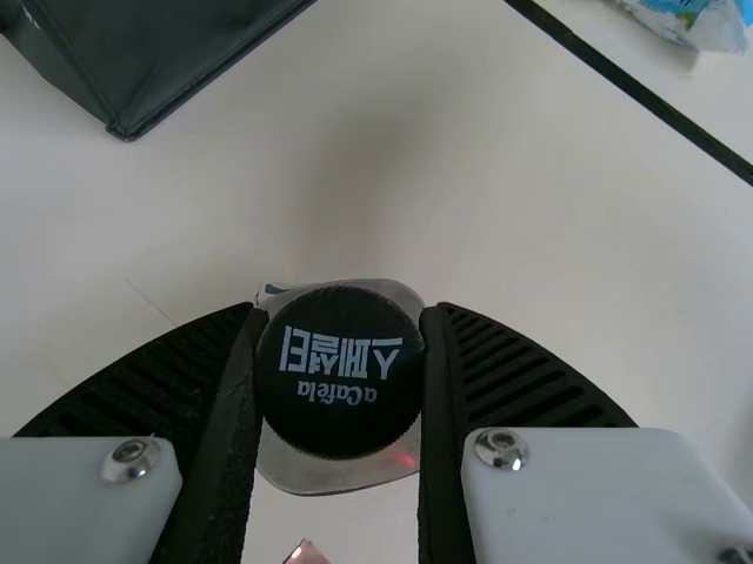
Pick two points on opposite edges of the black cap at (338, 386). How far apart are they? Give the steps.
Physical span ≈ 3.8 cm
Endpoints: (336, 457), (341, 286)
Span in the image = √((341 - 336)² + (457 - 286)²) = 171 px
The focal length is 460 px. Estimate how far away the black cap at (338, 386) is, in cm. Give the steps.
Distance = focal length · physical span / span in the image = 460 · 3.8 / 171 = 10.2 cm
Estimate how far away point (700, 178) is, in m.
0.333
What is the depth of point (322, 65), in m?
0.320
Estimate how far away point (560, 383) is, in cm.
9.0
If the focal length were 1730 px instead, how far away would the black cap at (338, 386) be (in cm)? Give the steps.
Distance = focal length · physical span / span in the image = 1730 · 3.8 / 171 = 38.4 cm
